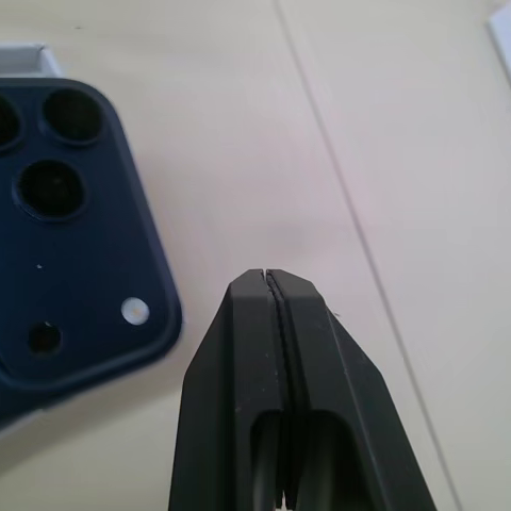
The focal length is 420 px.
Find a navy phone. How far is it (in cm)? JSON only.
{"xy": [35, 293], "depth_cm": 10.0}
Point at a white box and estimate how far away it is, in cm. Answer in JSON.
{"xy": [18, 59], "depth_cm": 12.5}
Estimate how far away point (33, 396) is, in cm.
9.4
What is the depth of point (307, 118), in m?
0.217
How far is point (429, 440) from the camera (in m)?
0.198
